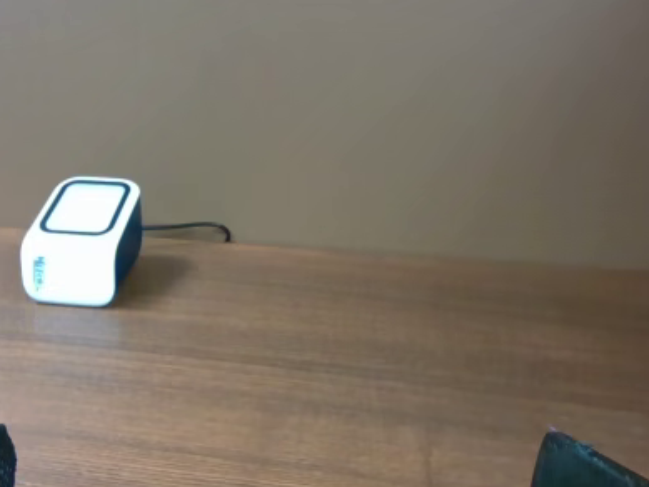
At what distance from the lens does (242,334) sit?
1.511 feet

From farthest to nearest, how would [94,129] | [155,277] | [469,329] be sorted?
[94,129] > [155,277] > [469,329]

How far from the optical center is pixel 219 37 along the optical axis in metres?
0.548

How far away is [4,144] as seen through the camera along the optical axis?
595mm

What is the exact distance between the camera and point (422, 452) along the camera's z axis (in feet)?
1.159

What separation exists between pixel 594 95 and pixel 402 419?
0.392 metres

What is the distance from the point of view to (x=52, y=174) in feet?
2.000

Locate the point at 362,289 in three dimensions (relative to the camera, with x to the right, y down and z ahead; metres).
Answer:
(0.038, 0.047, 0.551)

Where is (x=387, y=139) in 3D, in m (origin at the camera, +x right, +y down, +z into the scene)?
(0.066, -0.111, 0.589)

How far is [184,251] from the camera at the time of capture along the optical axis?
0.605 m

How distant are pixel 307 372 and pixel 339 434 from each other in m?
0.068

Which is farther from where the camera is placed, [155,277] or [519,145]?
[519,145]

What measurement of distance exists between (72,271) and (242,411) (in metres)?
0.214

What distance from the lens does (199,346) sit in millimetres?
440

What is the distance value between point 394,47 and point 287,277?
25.4cm

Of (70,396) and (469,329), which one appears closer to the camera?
(70,396)

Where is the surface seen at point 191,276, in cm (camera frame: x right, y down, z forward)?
(-13.9, 3.4, 55.1)

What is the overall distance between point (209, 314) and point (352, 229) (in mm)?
215

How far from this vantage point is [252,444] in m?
0.345

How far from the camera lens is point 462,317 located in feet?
1.695

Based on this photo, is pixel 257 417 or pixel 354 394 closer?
pixel 257 417

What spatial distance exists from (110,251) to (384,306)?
25.9 centimetres

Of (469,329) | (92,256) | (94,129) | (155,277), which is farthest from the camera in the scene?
(94,129)
